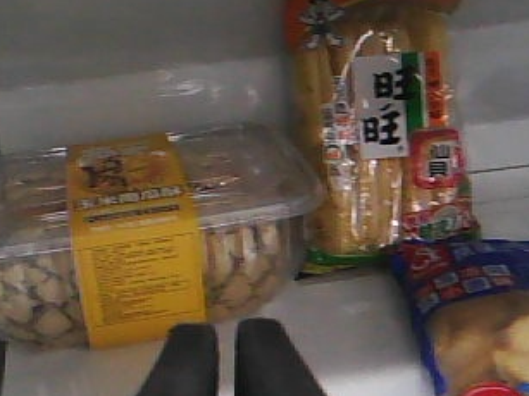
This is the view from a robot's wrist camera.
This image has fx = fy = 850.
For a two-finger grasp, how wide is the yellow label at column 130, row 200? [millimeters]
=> Looks like 72mm.
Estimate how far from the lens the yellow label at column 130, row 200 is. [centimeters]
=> It's 50.7cm away.
